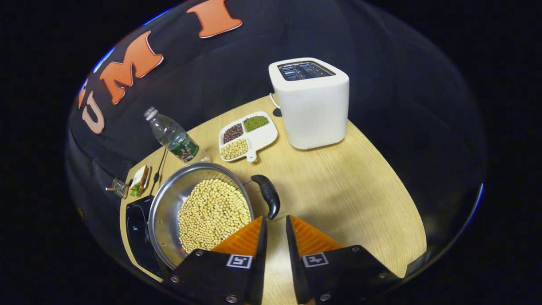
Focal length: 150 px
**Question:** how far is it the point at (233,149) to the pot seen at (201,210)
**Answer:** 15.0 centimeters

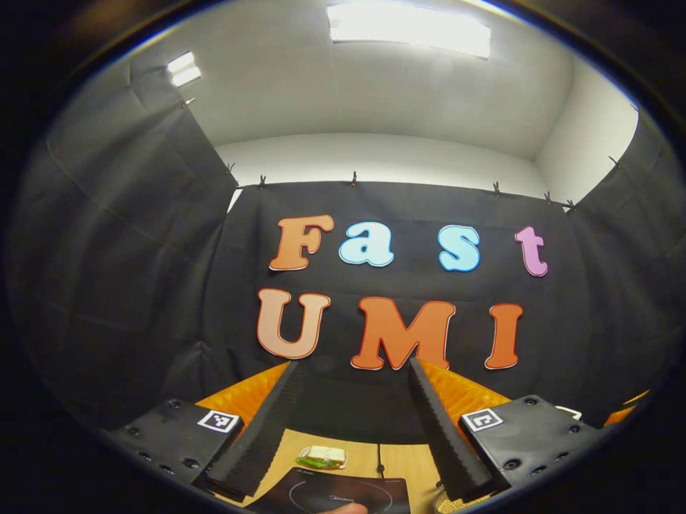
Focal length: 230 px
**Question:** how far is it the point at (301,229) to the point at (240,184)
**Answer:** 86.6 centimeters

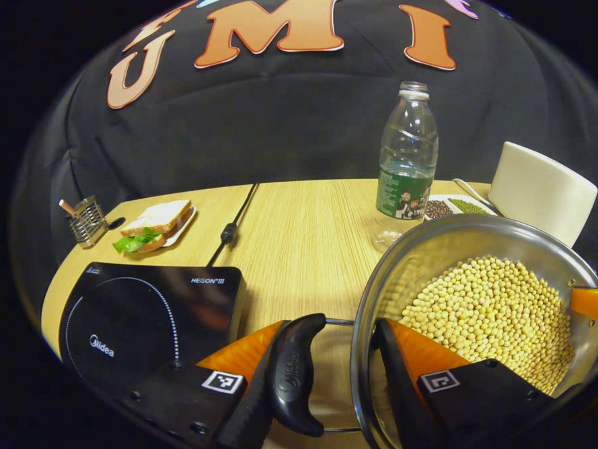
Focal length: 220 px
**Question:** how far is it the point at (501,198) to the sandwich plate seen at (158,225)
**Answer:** 61.8 centimeters

